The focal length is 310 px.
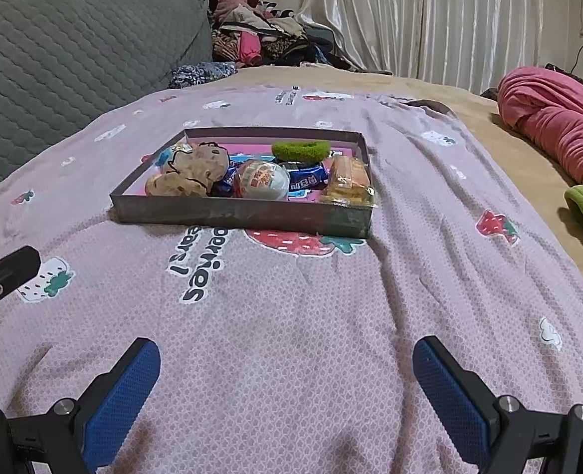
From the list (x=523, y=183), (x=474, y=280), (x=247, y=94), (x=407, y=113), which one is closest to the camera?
(x=474, y=280)

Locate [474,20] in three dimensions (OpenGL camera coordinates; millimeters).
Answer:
(1601, 1922, -1821)

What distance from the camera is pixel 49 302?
0.696ft

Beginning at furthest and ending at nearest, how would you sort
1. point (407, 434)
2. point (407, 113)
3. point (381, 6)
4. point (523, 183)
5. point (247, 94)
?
1. point (381, 6)
2. point (247, 94)
3. point (407, 113)
4. point (523, 183)
5. point (407, 434)

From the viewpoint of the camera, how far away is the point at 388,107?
716mm

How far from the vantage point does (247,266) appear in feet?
0.856

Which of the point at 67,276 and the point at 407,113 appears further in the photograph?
the point at 407,113

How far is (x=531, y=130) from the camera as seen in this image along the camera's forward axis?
2.044ft

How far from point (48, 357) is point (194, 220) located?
20.8 cm

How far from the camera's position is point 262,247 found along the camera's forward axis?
29.0cm

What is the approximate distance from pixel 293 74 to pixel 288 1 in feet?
5.026

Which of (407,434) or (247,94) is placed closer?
(407,434)

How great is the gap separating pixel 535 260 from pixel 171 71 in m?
1.449

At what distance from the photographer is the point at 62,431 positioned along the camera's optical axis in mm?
49

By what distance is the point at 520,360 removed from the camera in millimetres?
161

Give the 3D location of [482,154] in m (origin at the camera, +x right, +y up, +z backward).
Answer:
(0.356, 0.158, -0.477)

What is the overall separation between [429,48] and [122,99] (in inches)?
94.78

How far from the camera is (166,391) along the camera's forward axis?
15.6 centimetres

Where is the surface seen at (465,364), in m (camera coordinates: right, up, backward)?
(0.115, -0.083, -0.165)

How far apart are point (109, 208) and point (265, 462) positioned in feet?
1.137

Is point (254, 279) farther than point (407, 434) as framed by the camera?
Yes

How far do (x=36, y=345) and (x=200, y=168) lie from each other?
23.7 centimetres

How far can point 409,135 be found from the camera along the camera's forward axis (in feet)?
1.725
